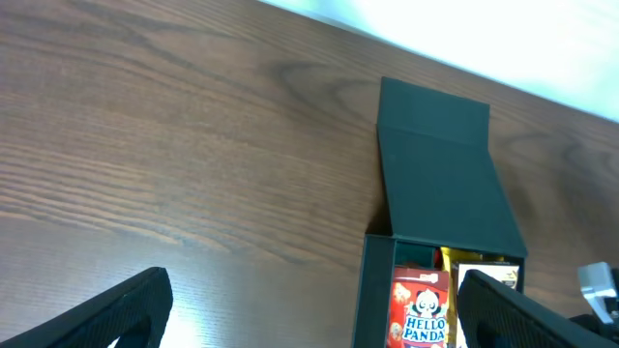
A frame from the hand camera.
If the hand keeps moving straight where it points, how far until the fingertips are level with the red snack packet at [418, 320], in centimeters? Estimated 17.4 centimeters.
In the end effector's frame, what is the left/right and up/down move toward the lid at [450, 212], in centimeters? The gripper should go 18.3 centimeters to the right and 15.5 centimeters down.
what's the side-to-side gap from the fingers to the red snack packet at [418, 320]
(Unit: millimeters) About 121 millimeters to the right.
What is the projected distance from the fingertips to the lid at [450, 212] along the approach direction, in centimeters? 28.0 centimeters from the fingertips.
